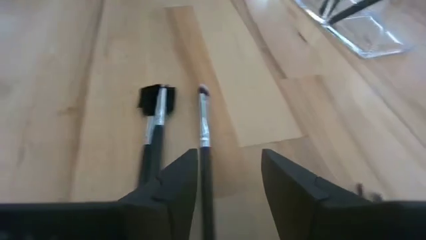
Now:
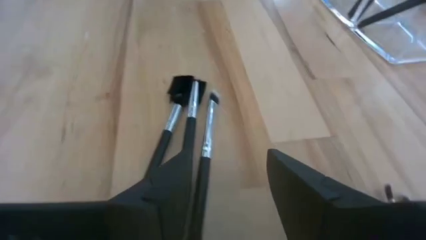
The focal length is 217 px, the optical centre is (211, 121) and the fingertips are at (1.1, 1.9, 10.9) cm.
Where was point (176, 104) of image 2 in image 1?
[150, 116]
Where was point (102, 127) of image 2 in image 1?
[63, 143]
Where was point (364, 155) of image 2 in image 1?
[337, 155]
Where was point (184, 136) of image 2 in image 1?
[152, 145]
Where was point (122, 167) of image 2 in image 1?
[82, 186]
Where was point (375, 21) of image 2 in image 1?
[347, 16]
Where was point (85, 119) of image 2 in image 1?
[46, 137]
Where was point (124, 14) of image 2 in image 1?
[92, 25]
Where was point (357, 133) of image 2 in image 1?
[330, 132]
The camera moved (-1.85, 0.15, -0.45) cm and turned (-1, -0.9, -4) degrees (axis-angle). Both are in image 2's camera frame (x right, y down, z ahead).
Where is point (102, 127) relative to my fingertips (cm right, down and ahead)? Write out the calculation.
Same point in image 1: (63, 143)
Lens distortion: small
With the camera's turn undone = (63, 143) rotated by (1, 0.9, 4) degrees = (67, 129)
Shift in x = 67 - 102 = -35 px
Pixels from centre = 67 - 211 = -144 px
Depth = (focal length * move right - pixels from centre * move ahead) / shift = (217 * (-1.85) - (-144) * (-0.45)) / (-35) = (-401.45 - 64.8) / (-35) = -466.25 / (-35) = 13.3 cm
Right of the camera = (x - centre x) * depth / focal length = (102 - 211) * 13.3 / 217 = -6.7 cm
Down from the camera = (y - centre y) * depth / focal length = (127 - 121) * 13.3 / 217 = 0.4 cm
From the fingertips = (right, down, depth) - fingertips = (-6.7, 0.4, 13.3) - (1.1, 1.9, 10.9) = (-7.8, -1.5, 2.4) cm
Between the fingers? no
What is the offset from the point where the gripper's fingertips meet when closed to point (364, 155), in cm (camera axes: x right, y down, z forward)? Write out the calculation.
Same point in image 1: (337, 155)
Lens distortion: small
With the camera's turn undone = (337, 155) rotated by (1, 0.9, 4) degrees = (339, 160)
Shift in x = 339 - 364 = -25 px
Pixels from centre = 339 - 211 = 128 px
Depth = (focal length * move right - pixels from centre * move ahead) / shift = (217 * (-1.85) - 128 * (-0.45)) / (-25) = (-401.45 - (-57.6)) / (-25) = -343.85 / (-25) = 13.8 cm
Right of the camera ≈ 9.9 cm
Down from the camera ≈ 2.2 cm
From the fingertips = (right, down, depth) - fingertips = (9.9, 2.2, 13.8) - (1.1, 1.9, 10.9) = (8.8, 0.3, 2.9) cm
Between the fingers? no
